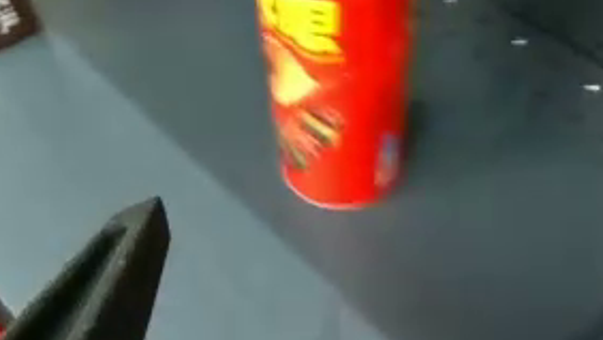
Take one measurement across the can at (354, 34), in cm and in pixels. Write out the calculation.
True span: about 6.2 cm
Endpoints: (261, 34), (409, 34)
Apparent span = 409 - 261 = 148 px
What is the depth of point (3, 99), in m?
0.412
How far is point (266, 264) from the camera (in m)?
0.360
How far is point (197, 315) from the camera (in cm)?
34.3
